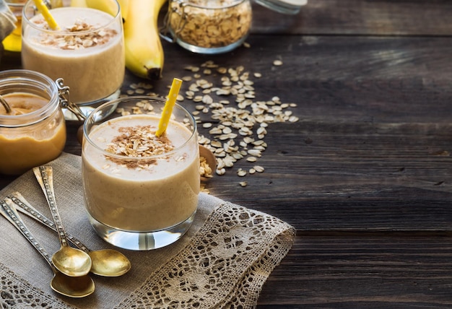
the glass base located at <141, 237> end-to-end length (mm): 64
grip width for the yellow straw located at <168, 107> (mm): 6
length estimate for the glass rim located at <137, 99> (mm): 84
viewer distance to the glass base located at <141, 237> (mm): 766
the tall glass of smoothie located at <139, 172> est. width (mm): 85
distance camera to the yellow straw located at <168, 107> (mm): 748
